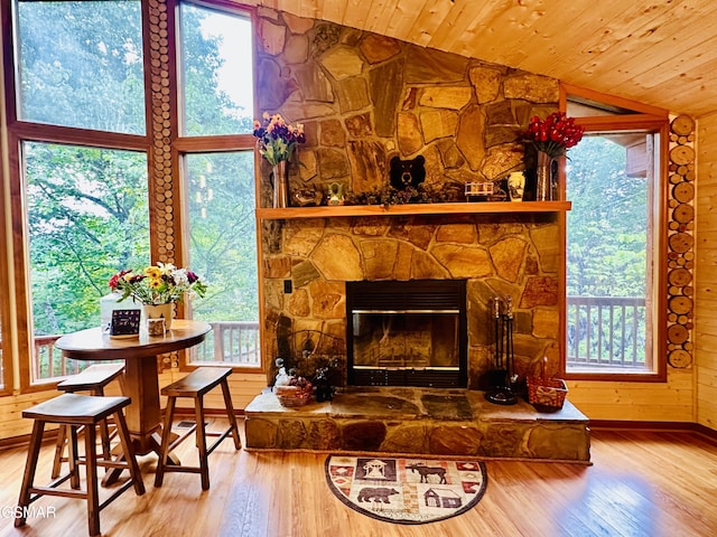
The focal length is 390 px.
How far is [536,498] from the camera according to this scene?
220cm

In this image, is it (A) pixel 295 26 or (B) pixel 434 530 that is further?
(A) pixel 295 26

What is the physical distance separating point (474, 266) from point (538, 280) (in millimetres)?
507

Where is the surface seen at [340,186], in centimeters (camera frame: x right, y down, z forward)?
(-15, -65, 305)

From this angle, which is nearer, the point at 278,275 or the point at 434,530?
the point at 434,530

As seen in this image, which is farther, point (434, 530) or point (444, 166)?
point (444, 166)

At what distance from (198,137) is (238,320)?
1660 millimetres

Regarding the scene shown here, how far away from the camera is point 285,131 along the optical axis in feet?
9.86

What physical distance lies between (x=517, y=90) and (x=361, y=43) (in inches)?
51.4

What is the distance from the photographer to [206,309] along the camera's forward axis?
349 cm

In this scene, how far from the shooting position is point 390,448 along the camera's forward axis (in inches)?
105

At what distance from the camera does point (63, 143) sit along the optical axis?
3.12 meters

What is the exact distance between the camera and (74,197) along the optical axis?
3.21 metres

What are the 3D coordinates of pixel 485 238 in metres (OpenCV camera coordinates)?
(1.02, -0.24, 3.08)

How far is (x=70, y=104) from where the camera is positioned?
3.13m

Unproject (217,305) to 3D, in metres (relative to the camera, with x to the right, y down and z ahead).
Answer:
(-1.27, 0.34, 3.48)

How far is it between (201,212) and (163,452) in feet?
6.52

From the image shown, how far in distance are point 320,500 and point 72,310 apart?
2596 millimetres

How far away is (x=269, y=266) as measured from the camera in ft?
10.7

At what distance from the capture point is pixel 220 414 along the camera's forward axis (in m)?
3.39

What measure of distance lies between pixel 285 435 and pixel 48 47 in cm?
358
